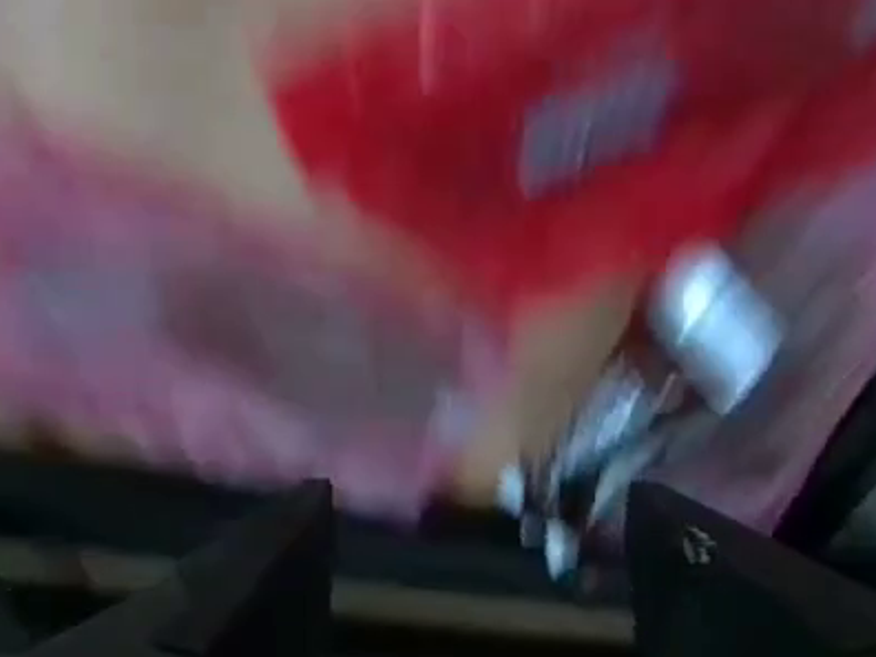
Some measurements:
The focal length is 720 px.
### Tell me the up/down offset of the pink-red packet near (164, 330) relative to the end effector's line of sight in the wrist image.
up by 1.4 cm

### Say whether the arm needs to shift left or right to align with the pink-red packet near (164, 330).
left

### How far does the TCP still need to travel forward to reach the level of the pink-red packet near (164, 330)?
roughly 5.8 cm

